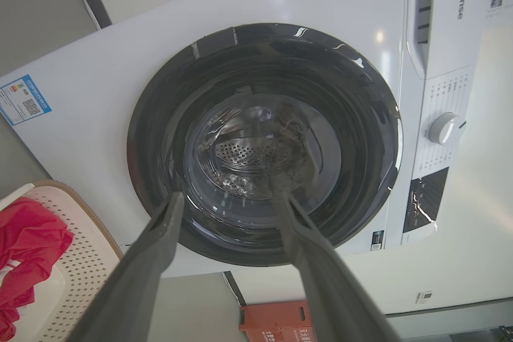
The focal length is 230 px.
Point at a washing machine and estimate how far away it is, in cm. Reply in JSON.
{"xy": [221, 95], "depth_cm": 37.2}
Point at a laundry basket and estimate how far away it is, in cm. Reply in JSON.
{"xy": [64, 293], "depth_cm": 47.1}
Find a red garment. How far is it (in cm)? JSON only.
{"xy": [24, 236], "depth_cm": 35.7}
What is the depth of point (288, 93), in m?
0.37
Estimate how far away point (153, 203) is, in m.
0.46
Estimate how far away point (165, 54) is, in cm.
34.6
